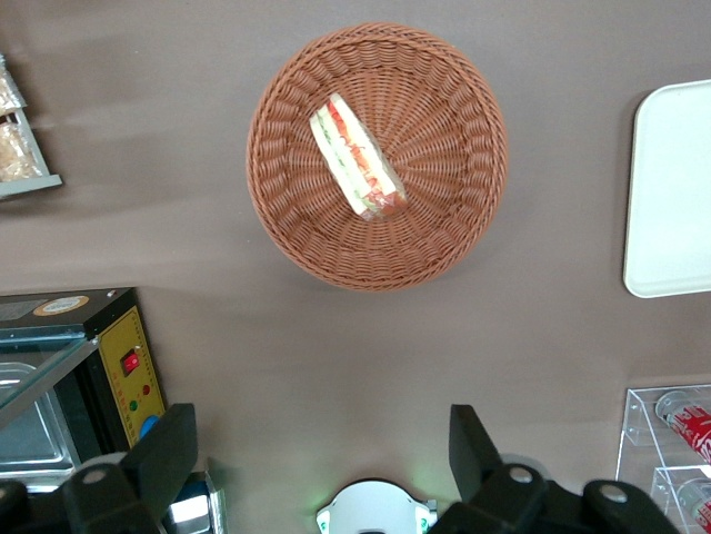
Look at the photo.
Distance to the cream tray at pixel (672, 188) exceeds distance to the sandwich at pixel (356, 157) by how much? Report lengths in cm. Answer in JSON.
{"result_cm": 9.8}
Work out how far the metal pan at pixel (33, 432) is from the camera's viewpoint. Report lengths in cm. Answer in JSON.
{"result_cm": 51.5}
what depth is the round reddish-brown basket at pixel (439, 227) at
Report lengths in cm. Answer in JSON.
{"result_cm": 54.3}
Find which of the spot at (12, 288) and the spot at (23, 147) lies farther from the camera. Answer in JSON.
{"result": "spot at (12, 288)"}
Between the spot at (280, 184) and the spot at (636, 347), how much farther out is the latter? Report lengths in cm. Answer in JSON.
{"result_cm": 8.9}
What is the depth value of the spot at (481, 138)? Report lengths in cm. Answer in JSON.
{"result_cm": 48.6}
